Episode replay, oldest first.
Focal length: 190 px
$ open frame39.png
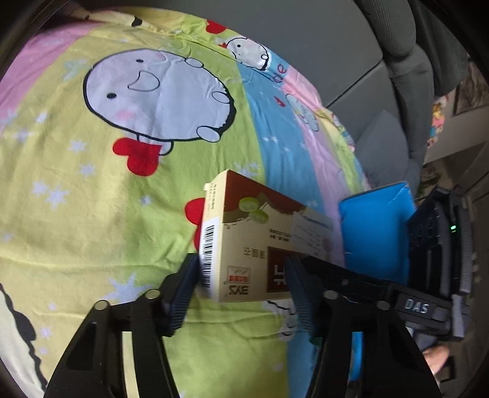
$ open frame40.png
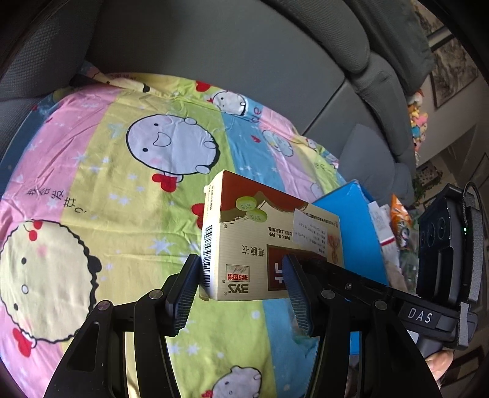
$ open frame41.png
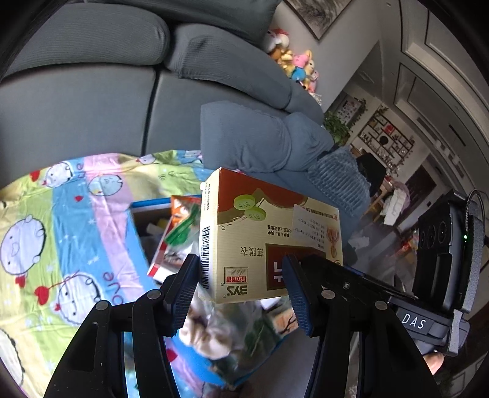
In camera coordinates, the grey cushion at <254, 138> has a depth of 783 mm.
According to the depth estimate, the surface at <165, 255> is 227 mm from the camera.
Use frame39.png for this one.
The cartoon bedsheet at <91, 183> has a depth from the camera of 90 mm.
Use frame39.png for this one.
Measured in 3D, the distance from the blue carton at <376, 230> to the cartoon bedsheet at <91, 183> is 333 mm.
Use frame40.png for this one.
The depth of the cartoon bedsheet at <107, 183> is 194 mm.
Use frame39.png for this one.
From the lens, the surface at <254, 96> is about 246 mm away.
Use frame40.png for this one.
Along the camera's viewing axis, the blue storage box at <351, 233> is 301 mm out.
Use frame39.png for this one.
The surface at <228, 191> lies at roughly 118 mm from the camera.
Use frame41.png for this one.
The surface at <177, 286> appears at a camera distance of 81 mm.
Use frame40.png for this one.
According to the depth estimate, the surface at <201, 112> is 387 mm from the camera.
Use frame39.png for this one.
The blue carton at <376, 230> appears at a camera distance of 234 mm.
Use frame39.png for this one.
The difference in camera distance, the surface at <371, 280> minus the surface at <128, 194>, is 27 mm.
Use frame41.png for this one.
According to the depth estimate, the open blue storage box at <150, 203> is 320 mm from the camera.
